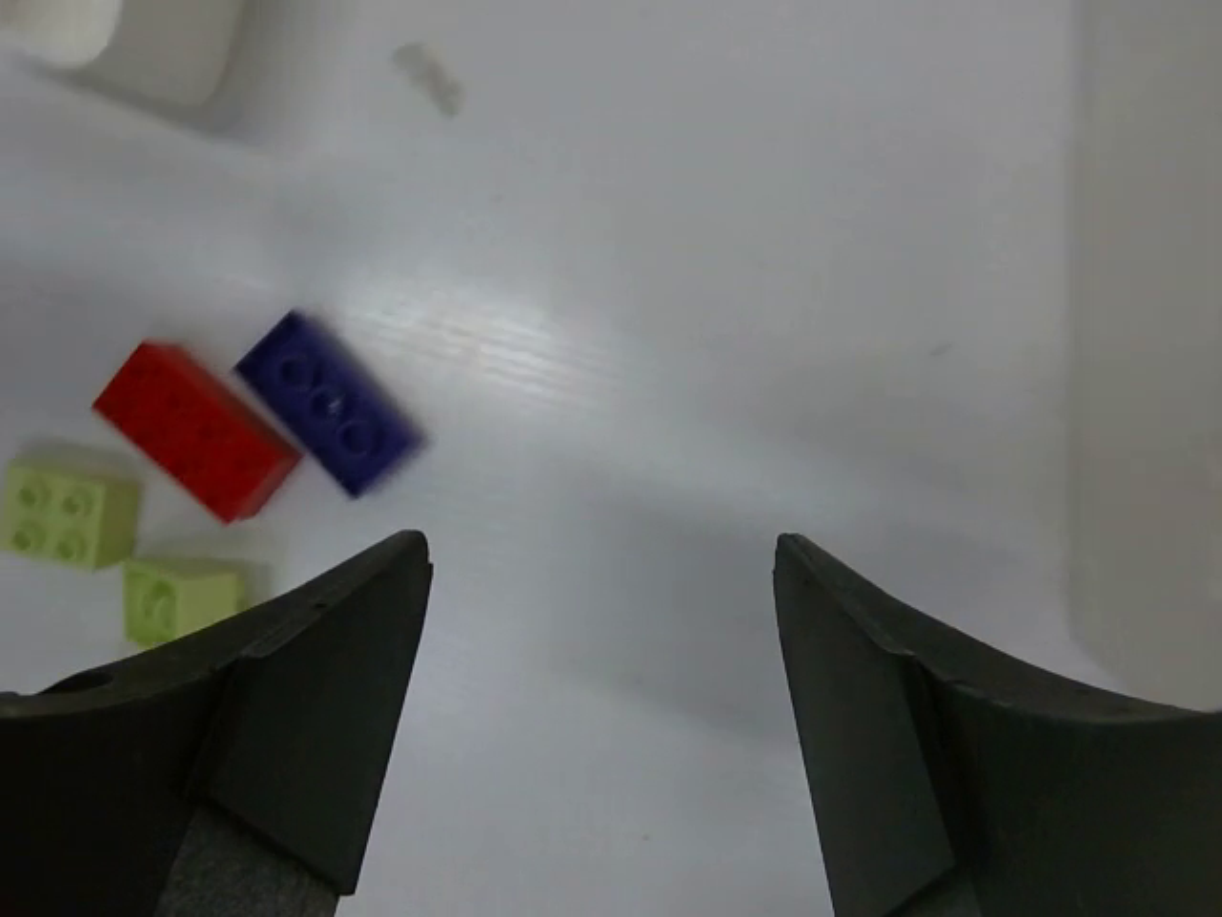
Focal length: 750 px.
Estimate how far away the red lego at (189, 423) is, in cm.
25.3
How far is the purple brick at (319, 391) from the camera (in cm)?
26.8
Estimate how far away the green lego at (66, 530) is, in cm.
26.4
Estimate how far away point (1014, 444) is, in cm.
26.3
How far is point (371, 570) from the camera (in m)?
0.118
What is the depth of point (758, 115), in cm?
25.9
